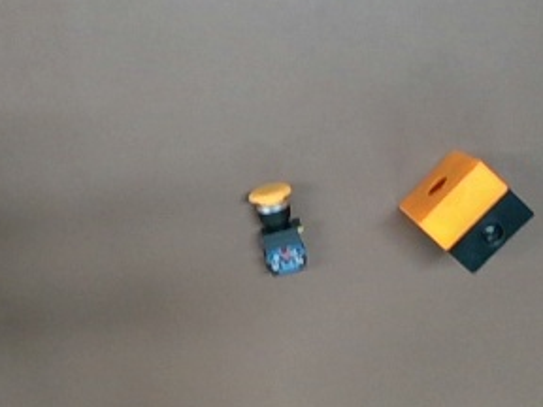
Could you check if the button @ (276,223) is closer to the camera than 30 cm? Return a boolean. false
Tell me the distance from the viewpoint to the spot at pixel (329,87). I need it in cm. around 64.8 cm
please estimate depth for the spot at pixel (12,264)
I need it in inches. around 26.1 in
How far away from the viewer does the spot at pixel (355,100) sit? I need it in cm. around 65.2 cm
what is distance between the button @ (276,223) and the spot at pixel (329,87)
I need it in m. around 0.128 m
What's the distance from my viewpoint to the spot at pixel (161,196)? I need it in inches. around 26.0 in
